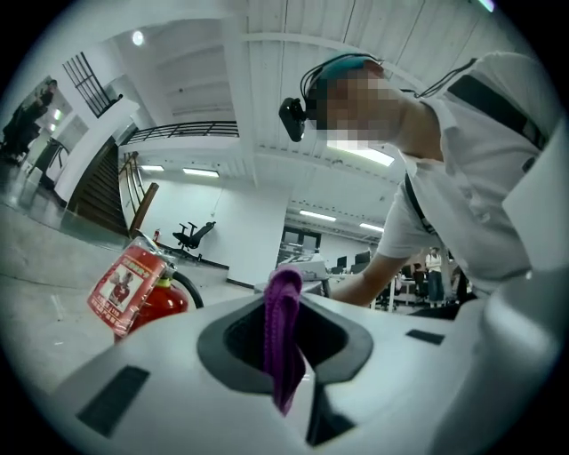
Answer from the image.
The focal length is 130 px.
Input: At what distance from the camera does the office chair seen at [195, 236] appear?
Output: 262.6 cm
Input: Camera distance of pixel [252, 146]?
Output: 231.1 cm
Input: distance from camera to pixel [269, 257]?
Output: 320.1 cm
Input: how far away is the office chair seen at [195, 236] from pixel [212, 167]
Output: 205.4 cm
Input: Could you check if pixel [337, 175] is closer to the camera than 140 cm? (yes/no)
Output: No
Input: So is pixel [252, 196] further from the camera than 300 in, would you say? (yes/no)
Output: No
